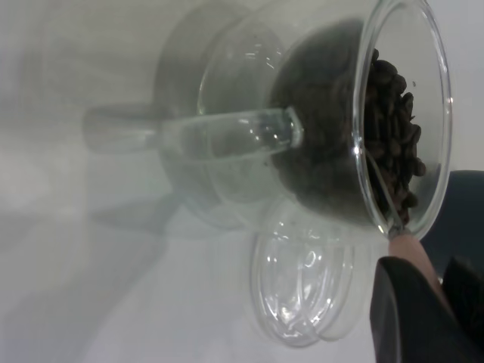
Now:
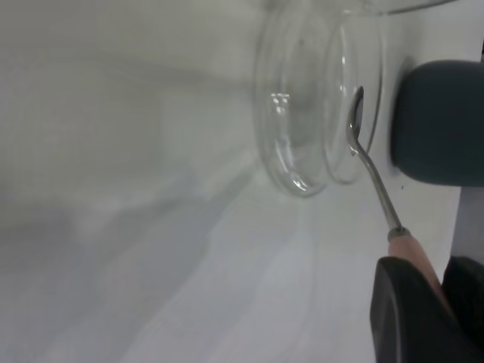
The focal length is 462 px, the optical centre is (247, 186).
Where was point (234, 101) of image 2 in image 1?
[230, 293]
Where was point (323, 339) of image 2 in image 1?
out of view
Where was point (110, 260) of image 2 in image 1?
out of view
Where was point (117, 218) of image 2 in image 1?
out of view
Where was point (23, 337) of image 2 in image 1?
out of view
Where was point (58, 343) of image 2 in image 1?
out of view
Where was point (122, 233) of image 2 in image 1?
out of view
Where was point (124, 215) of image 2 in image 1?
out of view
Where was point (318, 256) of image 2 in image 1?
out of view
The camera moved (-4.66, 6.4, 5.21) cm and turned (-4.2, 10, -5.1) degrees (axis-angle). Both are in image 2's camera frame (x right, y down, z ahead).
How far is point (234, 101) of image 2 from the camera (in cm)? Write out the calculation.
Same point in image 1: (230, 293)
Lens distortion: small
With the camera's turn undone = (230, 293) rotated by (4.2, -10, 5.1) degrees = (141, 254)
Shift in y = 254 - 101 = 153 px
Pixels from centre = 254 - 186 = 68 px
Depth = (focal length * move down - pixels from centre * move ahead) / shift = (462 * 6.4 - 68 * 5.21) / 153 = (2956.8 - 354.28) / 153 = 2602.52 / 153 = 17.0 cm
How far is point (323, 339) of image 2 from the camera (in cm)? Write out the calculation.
Same point in image 1: out of view, so can't triangulate
Depth by eye ~ 30.5 cm
